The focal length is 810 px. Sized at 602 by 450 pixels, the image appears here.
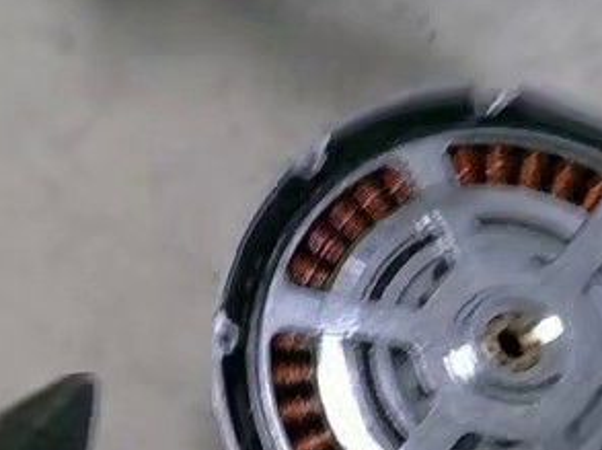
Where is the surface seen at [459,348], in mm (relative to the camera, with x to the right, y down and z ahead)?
(23, 18, 116)

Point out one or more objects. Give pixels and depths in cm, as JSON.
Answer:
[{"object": "rotor", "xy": [504, 344], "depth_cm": 11.7}]

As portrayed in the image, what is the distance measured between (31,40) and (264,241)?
0.260ft

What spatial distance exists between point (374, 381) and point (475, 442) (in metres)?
0.02

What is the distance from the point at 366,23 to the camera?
169 mm

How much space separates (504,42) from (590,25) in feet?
0.06

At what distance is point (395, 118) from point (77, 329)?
0.223ft

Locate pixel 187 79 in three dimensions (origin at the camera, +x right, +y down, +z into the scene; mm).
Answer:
(-23, -29, 165)

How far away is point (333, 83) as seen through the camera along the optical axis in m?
0.16

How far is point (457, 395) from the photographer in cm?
11.4

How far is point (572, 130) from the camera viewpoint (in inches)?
5.04

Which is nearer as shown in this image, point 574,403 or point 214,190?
point 574,403

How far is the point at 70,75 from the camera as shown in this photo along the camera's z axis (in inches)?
6.53

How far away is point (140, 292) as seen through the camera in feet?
0.48

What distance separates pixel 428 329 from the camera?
0.12m

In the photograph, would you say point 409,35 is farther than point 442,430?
Yes

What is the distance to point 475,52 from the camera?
165 mm
